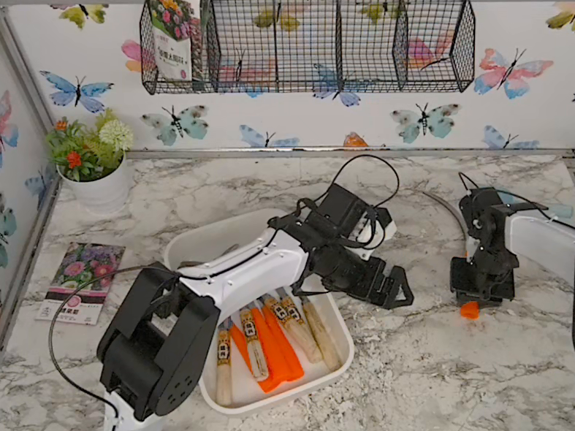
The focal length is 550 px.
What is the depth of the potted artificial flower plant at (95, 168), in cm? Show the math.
Opposite edges: (85, 124), (105, 211)
True size ≈ 18.0 cm
Apparent size = √((105 - 85)² + (211 - 124)²) = 89 px
Depth = focal length × true size / apparent size = 550 × 18.0 / 89 = 111.2 cm
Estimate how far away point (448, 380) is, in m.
0.908
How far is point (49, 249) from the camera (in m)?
1.077
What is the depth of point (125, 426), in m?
0.564
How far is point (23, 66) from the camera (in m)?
1.062
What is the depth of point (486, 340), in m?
0.956
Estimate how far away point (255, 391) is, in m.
0.881
